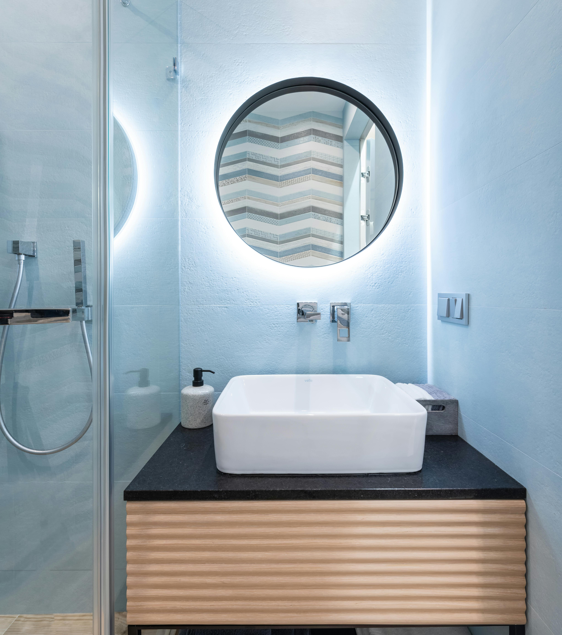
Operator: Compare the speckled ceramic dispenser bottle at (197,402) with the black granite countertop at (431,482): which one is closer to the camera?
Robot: black granite countertop
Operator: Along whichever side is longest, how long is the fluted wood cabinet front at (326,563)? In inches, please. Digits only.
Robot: 30.9
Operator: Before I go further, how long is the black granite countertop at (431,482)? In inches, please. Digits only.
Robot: 31.2
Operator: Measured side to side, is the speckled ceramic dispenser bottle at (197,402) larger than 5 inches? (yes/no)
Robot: No.
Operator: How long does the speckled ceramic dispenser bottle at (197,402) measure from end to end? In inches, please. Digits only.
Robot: 6.4
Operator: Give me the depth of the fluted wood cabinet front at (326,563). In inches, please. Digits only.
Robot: 33.8
